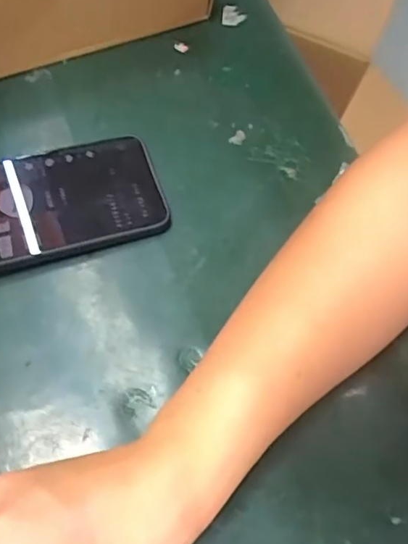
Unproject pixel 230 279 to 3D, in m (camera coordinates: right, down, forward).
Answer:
(0.016, 0.005, 0.353)

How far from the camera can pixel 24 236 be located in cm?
33.1

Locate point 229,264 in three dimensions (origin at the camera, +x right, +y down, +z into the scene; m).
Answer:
(0.016, -0.006, 0.359)

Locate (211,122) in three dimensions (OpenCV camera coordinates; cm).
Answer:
(0.5, -11.1, 40.1)

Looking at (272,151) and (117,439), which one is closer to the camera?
(117,439)

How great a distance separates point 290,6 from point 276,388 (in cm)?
98.1

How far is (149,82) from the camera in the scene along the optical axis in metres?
0.408

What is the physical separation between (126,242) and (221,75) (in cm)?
16.4

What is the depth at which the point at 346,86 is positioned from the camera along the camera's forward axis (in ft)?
3.540

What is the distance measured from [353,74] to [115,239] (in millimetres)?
868

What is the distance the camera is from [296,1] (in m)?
1.058

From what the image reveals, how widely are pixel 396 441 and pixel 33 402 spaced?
8.21 inches

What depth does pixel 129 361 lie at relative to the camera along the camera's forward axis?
32.3 centimetres

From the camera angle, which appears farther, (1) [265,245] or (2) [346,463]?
(1) [265,245]

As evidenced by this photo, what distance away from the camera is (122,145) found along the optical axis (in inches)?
14.61

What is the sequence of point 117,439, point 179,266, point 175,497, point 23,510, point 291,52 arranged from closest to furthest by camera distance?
1. point 23,510
2. point 175,497
3. point 117,439
4. point 179,266
5. point 291,52

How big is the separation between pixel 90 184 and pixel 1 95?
4.39 inches

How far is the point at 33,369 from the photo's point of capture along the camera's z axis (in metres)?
0.312

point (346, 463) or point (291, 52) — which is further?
point (291, 52)

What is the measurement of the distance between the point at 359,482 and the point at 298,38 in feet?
2.846

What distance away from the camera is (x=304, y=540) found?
0.950 feet

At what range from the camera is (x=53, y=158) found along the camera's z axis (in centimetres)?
35.7

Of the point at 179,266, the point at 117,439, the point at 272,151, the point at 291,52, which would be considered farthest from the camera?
the point at 291,52
